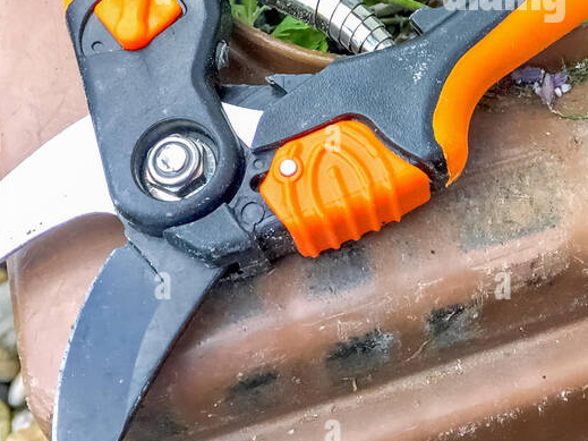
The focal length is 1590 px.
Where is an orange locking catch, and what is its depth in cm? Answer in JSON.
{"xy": [340, 186], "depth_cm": 29.6}
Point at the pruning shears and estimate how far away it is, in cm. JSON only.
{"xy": [289, 124], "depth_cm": 30.7}
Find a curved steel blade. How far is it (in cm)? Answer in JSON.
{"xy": [119, 358], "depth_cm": 29.2}
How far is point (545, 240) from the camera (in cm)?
31.2
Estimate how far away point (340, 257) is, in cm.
30.8
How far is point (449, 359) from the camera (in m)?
0.316
